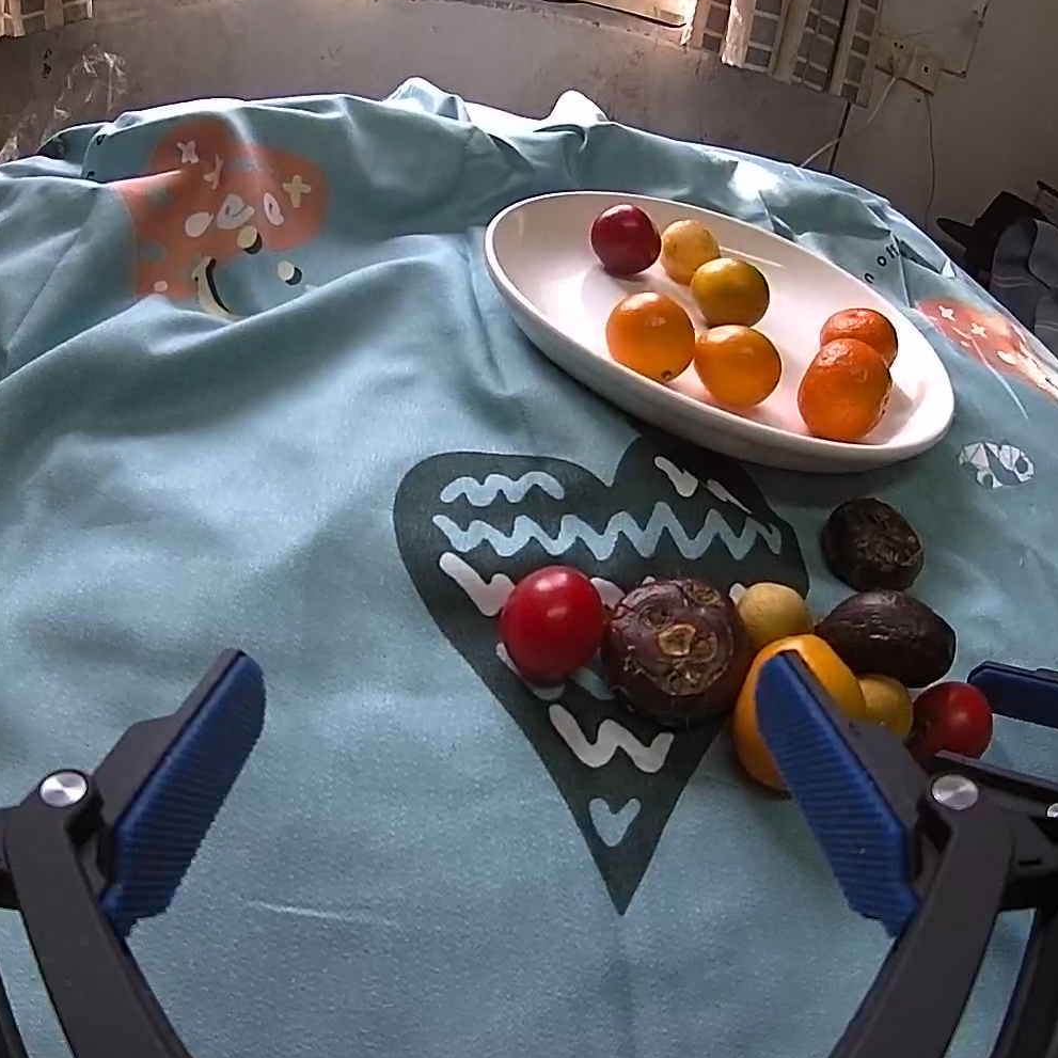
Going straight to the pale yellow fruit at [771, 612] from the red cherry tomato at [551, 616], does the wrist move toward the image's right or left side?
right

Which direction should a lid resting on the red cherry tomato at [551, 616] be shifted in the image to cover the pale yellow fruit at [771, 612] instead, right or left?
right

